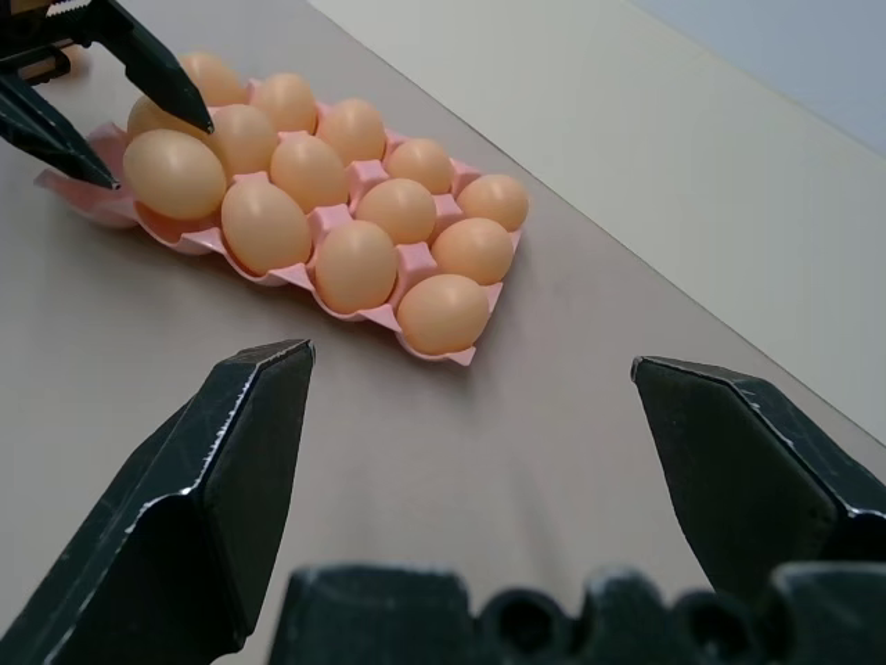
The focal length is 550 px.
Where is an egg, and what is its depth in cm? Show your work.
Pixel: (445, 311)
Opposite edges: (400, 325), (487, 303)
Size in pixels = √((487 - 400)² + (325 - 303)²) = 90 px
True size ≈ 4.3 cm
Depth = focal length · true size / size in pixels = 550 · 4.3 / 90 = 26.3 cm
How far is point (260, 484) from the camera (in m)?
0.07
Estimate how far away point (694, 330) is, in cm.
33.1
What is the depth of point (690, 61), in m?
0.60
